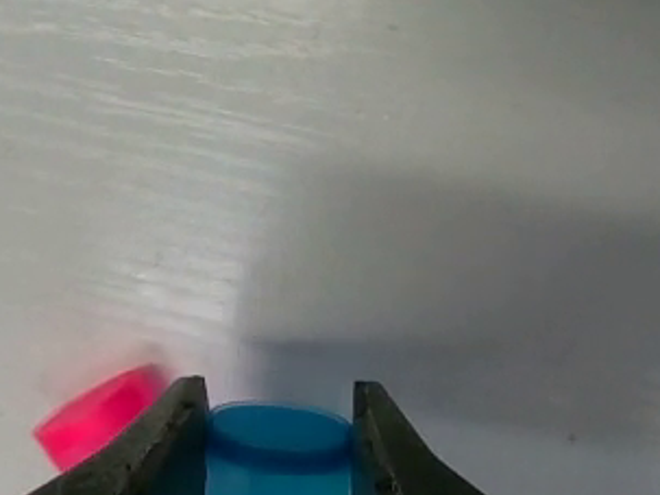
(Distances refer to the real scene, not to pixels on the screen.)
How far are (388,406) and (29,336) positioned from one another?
0.082 meters

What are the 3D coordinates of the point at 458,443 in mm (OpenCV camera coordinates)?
(25, 38, 165)

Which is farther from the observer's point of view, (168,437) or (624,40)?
(624,40)

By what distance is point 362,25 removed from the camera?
5.67 inches

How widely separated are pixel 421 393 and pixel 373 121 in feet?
0.172

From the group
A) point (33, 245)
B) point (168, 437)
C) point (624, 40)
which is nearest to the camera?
point (168, 437)

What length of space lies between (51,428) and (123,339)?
0.076 feet

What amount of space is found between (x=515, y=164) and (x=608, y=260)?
24mm

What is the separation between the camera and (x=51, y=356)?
0.171 meters

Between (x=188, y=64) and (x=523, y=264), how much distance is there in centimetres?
6.8

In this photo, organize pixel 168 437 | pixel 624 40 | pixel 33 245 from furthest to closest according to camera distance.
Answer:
pixel 33 245 → pixel 624 40 → pixel 168 437

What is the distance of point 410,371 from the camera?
16.1cm

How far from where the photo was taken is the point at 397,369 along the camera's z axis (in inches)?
6.36

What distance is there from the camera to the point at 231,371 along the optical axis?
0.546ft

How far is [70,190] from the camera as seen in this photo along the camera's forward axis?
16.0cm

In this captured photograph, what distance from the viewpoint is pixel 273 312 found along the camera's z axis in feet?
0.530

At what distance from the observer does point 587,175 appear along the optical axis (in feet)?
0.480

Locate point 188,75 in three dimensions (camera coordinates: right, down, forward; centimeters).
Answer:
(-2.5, -3.0, 15.0)

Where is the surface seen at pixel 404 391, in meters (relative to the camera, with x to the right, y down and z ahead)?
(0.014, 0.028, 0.163)

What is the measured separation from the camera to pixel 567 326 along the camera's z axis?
6.09 inches

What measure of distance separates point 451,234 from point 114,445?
72 millimetres

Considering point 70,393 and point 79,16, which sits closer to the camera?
point 79,16

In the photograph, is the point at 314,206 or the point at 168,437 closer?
the point at 168,437
